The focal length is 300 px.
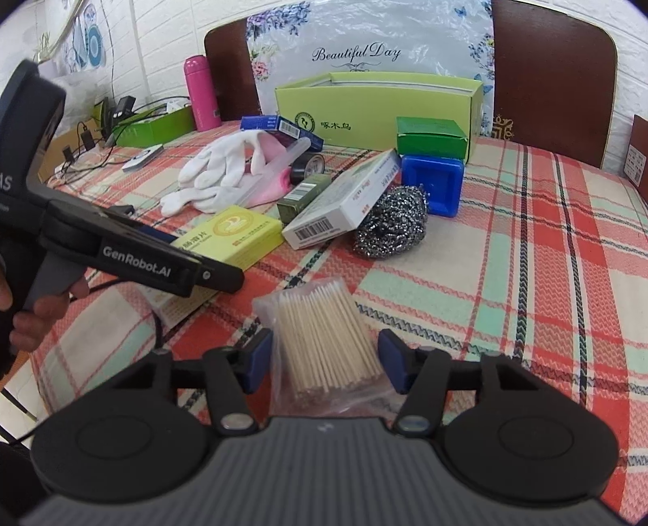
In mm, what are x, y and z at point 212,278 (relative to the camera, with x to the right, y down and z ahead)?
(-67, 10, 171)

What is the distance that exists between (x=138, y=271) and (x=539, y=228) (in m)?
0.308

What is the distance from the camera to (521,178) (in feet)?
0.969

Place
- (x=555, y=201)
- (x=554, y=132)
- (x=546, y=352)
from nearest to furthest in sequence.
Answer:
1. (x=546, y=352)
2. (x=555, y=201)
3. (x=554, y=132)

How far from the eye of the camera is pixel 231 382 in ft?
0.239

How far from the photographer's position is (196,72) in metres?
0.559

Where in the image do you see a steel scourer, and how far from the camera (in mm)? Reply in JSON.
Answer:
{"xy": [389, 227], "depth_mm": 210}

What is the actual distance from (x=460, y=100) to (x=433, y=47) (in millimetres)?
193

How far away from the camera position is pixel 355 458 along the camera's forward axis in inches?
1.82

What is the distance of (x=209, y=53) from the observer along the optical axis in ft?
1.926

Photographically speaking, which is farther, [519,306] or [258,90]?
[258,90]

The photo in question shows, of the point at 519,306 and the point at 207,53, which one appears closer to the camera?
the point at 519,306

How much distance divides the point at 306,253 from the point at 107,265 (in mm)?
152

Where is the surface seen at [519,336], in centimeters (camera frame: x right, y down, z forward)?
(12.1, 4.7, 15.5)

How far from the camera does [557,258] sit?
19.6 centimetres

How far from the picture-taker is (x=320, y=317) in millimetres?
144

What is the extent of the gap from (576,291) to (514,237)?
0.246ft

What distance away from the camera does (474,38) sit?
0.324m
